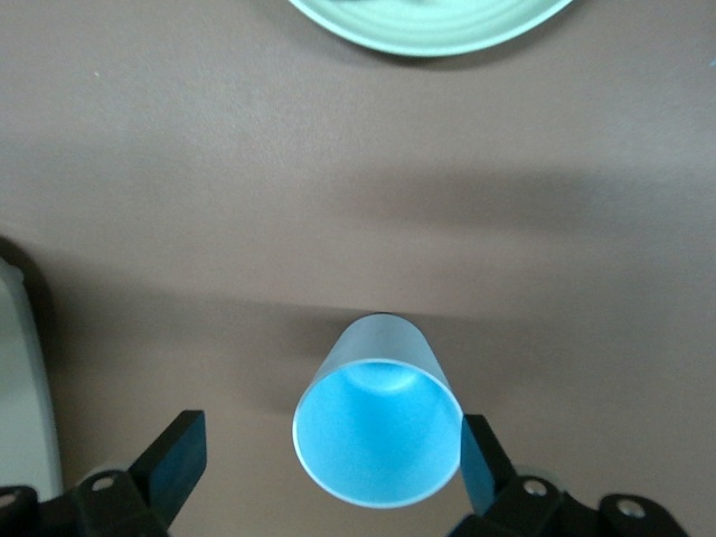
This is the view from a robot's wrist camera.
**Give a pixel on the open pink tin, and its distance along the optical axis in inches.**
not in the image

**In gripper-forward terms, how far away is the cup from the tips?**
about 2.7 inches

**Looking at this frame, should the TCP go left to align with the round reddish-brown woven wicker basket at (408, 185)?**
can't see any round reddish-brown woven wicker basket

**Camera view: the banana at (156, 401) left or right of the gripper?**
no banana in view

